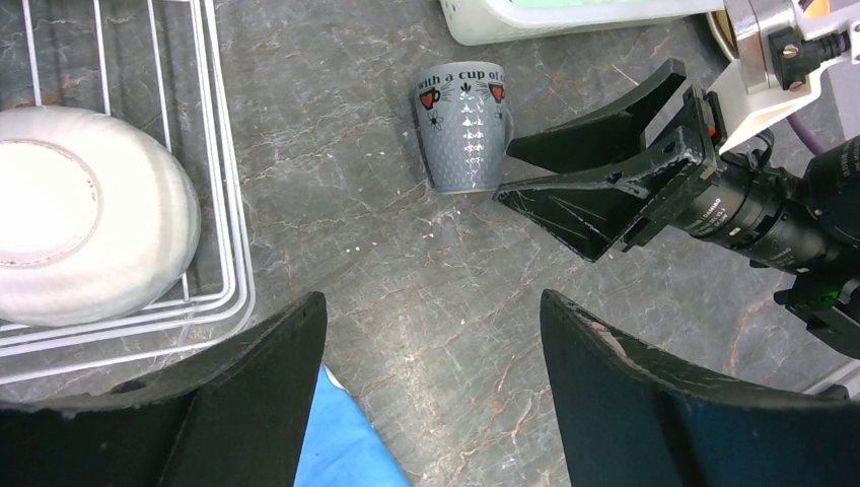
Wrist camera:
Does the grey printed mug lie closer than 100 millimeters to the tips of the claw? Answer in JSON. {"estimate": false}
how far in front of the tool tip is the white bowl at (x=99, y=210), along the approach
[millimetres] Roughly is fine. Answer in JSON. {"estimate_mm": 57}
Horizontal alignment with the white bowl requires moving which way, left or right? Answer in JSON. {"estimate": "left"}
